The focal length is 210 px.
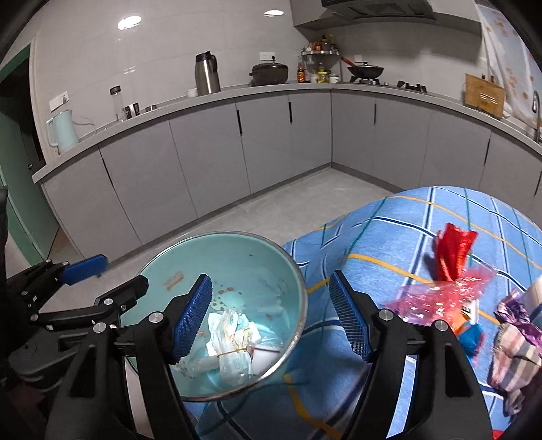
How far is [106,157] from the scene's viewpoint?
0.760m

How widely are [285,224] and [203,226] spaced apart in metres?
0.529

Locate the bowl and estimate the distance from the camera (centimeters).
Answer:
(244, 257), 29.9 centimeters

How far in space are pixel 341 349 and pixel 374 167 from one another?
5.175 ft

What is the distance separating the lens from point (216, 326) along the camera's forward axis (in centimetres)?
31.6

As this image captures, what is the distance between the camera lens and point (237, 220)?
1.331 metres

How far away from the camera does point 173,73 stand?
114.3cm

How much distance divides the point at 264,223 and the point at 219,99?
0.778m

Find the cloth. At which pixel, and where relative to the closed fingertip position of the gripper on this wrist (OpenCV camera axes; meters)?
(390, 237), offset (0.142, -0.019, 0.086)

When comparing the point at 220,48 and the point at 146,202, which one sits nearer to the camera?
the point at 146,202

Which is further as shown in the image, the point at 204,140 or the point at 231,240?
the point at 204,140

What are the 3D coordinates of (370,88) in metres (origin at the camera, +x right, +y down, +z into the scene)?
(0.698, -0.911, 1.085)

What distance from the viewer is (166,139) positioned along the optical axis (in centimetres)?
92.1

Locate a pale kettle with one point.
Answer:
[64,130]

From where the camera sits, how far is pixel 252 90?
3.430 ft

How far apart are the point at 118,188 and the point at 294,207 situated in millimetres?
1079

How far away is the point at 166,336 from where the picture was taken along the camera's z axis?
0.064m

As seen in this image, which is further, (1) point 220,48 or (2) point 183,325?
(1) point 220,48

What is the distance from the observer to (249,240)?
0.278 metres

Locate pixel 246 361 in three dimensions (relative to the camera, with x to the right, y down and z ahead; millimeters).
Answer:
(-32, 207, 260)
